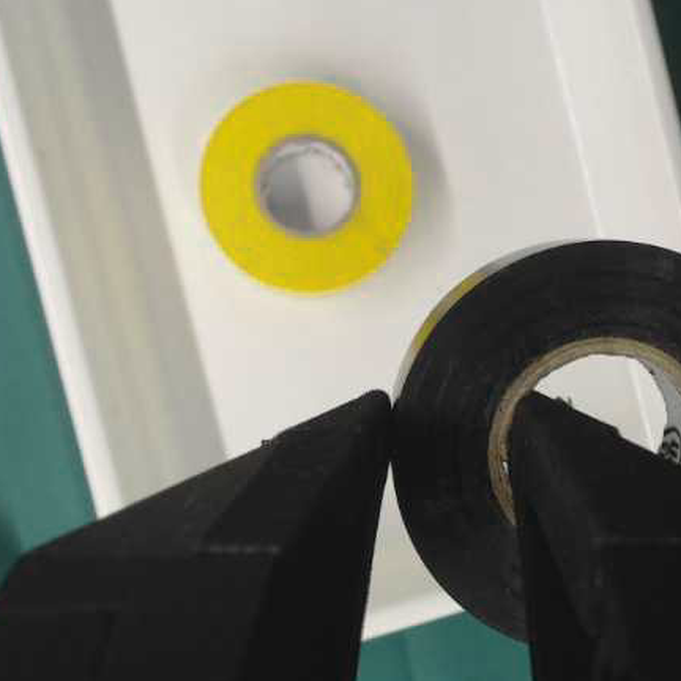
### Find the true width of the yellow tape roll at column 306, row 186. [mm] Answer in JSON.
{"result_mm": 73}

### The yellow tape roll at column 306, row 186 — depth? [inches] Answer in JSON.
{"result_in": 14}

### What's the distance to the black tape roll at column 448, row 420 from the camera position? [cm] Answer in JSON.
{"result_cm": 15}

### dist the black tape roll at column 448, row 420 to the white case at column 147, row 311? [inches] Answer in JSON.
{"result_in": 10}

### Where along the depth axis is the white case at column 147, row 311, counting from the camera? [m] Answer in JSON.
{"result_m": 0.36}

